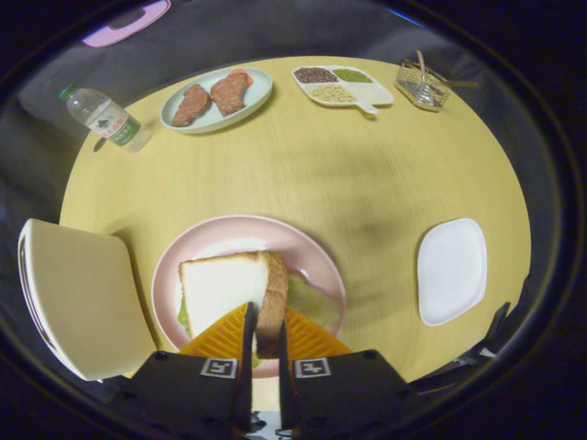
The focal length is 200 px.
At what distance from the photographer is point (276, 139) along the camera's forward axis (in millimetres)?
254

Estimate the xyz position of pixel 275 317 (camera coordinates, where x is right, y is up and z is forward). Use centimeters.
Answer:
(-0.9, -6.8, 10.9)

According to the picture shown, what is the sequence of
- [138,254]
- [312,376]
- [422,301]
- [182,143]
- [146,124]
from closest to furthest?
[312,376], [422,301], [138,254], [182,143], [146,124]

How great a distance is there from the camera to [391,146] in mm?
248

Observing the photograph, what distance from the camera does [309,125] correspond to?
260 mm

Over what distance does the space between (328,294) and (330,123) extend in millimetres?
259

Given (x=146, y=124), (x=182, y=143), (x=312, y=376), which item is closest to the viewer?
(x=312, y=376)

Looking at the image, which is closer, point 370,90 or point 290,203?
point 290,203

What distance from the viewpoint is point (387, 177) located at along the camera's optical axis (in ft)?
0.766

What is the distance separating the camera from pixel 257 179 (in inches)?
9.34

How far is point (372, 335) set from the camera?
0.579 ft

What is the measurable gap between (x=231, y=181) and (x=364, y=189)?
163 mm

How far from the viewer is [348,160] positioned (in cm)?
24.2

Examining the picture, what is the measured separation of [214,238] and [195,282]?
0.215 ft

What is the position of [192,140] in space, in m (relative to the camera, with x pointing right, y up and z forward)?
(-0.153, 0.147, 0.262)

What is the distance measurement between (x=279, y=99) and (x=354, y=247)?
28.9 centimetres

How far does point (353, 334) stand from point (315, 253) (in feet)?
0.381

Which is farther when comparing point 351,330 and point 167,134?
point 167,134

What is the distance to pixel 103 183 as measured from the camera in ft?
0.830

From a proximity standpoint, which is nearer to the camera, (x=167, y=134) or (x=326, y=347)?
(x=326, y=347)

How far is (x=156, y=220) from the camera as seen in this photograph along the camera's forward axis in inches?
8.92

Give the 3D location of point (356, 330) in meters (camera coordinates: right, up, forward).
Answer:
(0.073, -0.137, 0.180)

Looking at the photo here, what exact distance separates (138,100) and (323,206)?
24.31 inches
